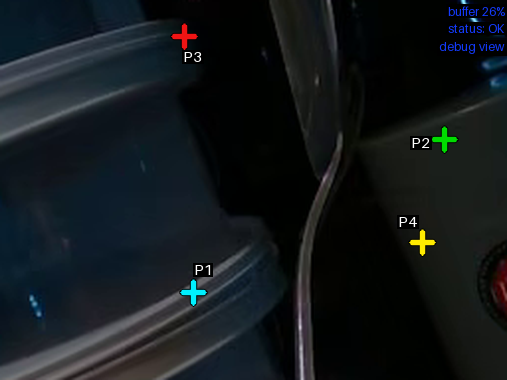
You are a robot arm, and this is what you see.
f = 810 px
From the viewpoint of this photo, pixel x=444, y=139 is 34.5 cm away.
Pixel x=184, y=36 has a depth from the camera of 37.3 cm.
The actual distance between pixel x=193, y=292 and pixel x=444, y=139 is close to 12.3 cm.
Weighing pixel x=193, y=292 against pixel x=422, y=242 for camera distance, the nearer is pixel x=193, y=292.
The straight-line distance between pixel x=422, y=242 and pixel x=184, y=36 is 14.1 cm.
